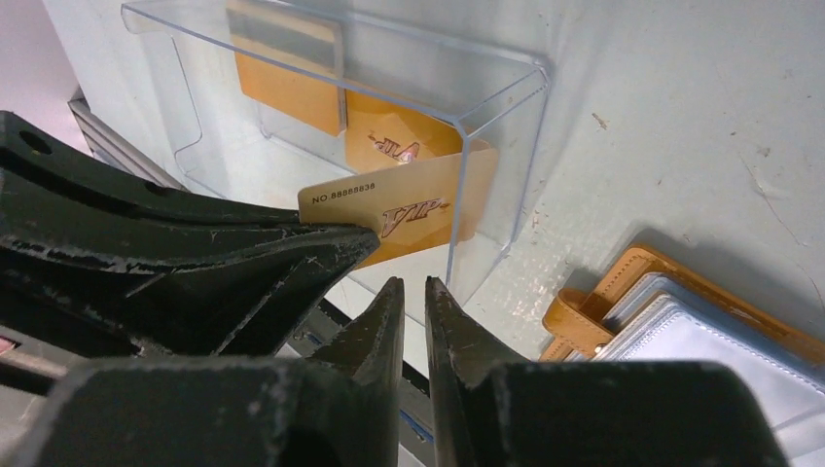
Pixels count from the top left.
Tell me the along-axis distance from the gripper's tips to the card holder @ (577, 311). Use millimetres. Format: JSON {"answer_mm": 10}
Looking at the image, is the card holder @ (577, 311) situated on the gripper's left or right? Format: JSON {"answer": "right"}
